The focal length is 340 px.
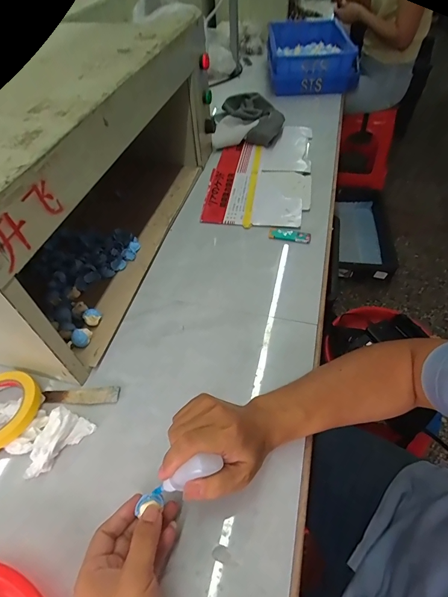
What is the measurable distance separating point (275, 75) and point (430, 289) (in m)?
1.051

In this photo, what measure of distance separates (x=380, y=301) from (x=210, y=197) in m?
0.995

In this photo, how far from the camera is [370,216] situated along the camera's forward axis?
1648 mm

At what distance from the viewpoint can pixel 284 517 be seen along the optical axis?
37.0 centimetres

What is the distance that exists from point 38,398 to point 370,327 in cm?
71.5

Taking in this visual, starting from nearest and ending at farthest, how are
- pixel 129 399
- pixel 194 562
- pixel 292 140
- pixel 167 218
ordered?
pixel 194 562
pixel 129 399
pixel 167 218
pixel 292 140

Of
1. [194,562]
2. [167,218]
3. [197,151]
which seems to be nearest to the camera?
[194,562]

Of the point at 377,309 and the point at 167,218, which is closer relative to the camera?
the point at 167,218

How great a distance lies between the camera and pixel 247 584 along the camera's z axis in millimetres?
340

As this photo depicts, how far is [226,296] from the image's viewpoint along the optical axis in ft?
1.862

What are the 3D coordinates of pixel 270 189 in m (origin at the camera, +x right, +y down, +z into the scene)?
(0.098, -0.229, 0.710)

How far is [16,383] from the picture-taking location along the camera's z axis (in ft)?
1.553

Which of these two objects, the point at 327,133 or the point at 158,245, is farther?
the point at 327,133

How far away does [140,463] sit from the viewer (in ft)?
1.374

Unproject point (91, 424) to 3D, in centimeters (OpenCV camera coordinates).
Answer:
(-17.4, 16.6, 44.2)

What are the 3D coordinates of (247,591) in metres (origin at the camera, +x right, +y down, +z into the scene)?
(0.023, 0.293, 0.336)

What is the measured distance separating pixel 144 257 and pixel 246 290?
0.655ft

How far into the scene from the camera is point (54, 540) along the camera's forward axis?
1.215 ft

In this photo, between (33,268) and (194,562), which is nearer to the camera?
(194,562)

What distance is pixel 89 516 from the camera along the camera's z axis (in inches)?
15.18

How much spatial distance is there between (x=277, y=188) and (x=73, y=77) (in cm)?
41.3

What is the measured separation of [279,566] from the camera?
0.346 m

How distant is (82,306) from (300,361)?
34.3 centimetres
